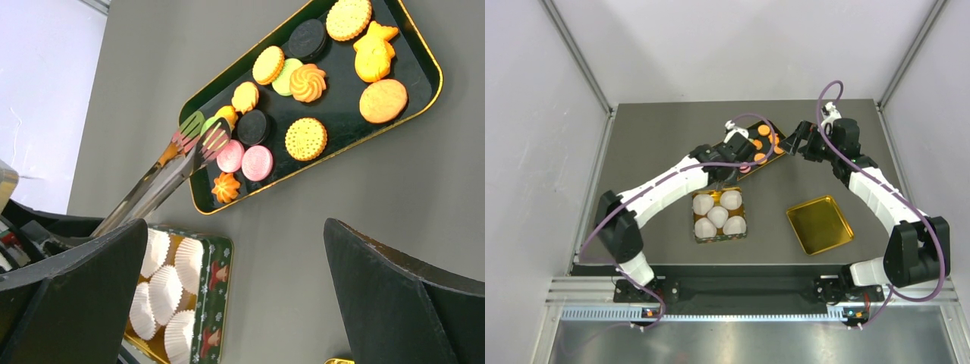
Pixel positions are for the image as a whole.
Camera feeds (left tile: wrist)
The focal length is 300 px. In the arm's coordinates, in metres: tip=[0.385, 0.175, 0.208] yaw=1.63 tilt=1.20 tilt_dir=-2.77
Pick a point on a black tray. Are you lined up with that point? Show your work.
Black tray: at (424, 57)
Spot straight below the gripper: (352, 237)
Offset right in the picture ~ 0.082 m
Offset up in the picture ~ 0.157 m
Picture right, in the arm's axes = (cos(yaw), sin(yaw)) = (cos(1.63), sin(1.63)) = (-0.059, 0.998)
Picture up, in the arm's axes = (-sin(yaw), cos(yaw)) = (-0.998, -0.059)
Move = offset right * picture right + offset up * picture up = 0.082 * (-0.059, 0.998) + 0.157 * (-0.998, -0.059) = (-0.162, 0.073) m
New position = tip + move = (0.385, 0.175) + (-0.162, 0.073) = (0.223, 0.248) m
Length of the move = sqrt((-0.162)**2 + 0.073**2) = 0.178 m
Lined up (within 0.02 m)? 0.178 >= 0.02, so no
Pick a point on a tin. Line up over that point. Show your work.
Tin: at (220, 304)
Spot straight below the gripper: (352, 237)
Offset right in the picture ~ -0.170 m
Offset up in the picture ~ -0.081 m
Picture right, in the arm's axes = (cos(yaw), sin(yaw)) = (cos(1.63), sin(1.63)) = (-0.059, 0.998)
Picture up, in the arm's axes = (-sin(yaw), cos(yaw)) = (-0.998, -0.059)
Move = offset right * picture right + offset up * picture up = -0.170 * (-0.059, 0.998) + (-0.081) * (-0.998, -0.059) = (0.091, -0.165) m
New position = tip + move = (0.385, 0.175) + (0.091, -0.165) = (0.476, 0.010) m
Length of the move = sqrt(0.091**2 + (-0.165)**2) = 0.188 m
Lined up before moving (within 0.02 m)? 0.188 >= 0.02, so no
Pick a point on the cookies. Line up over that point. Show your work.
Cookies: at (307, 138)
Spot straight below the gripper: (352, 237)
Offset right in the picture ~ -0.036 m
Offset up in the picture ~ 0.106 m
Picture right, in the arm's axes = (cos(yaw), sin(yaw)) = (cos(1.63), sin(1.63)) = (-0.059, 0.998)
Picture up, in the arm's axes = (-sin(yaw), cos(yaw)) = (-0.998, -0.059)
Move = offset right * picture right + offset up * picture up = -0.036 * (-0.059, 0.998) + 0.106 * (-0.998, -0.059) = (-0.104, -0.042) m
New position = tip + move = (0.385, 0.175) + (-0.104, -0.042) = (0.281, 0.133) m
Length of the move = sqrt((-0.104)**2 + (-0.042)**2) = 0.112 m
Lined up before moving (within 0.02 m)? 0.112 >= 0.02, so no
